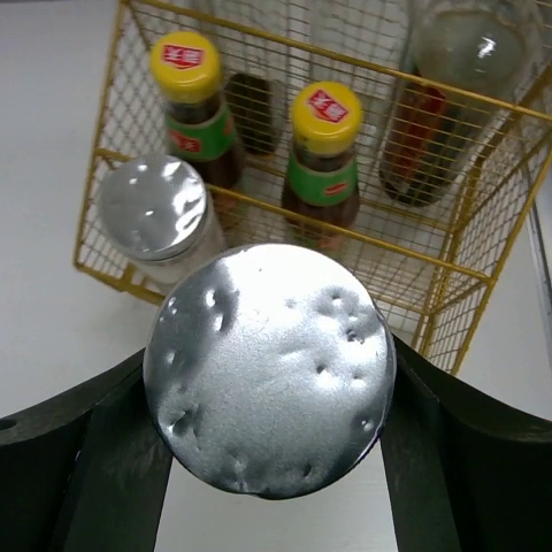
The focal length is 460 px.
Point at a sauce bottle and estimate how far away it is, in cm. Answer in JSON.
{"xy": [184, 60], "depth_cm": 20.9}
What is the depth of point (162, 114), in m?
0.237
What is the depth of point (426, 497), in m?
0.087
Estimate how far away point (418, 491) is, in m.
0.093
